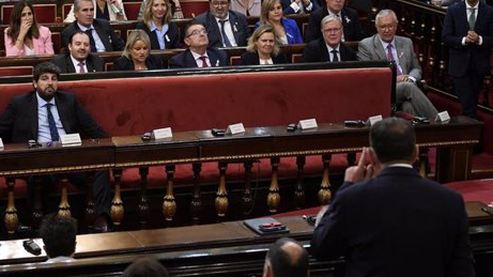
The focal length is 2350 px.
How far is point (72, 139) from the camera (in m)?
11.648
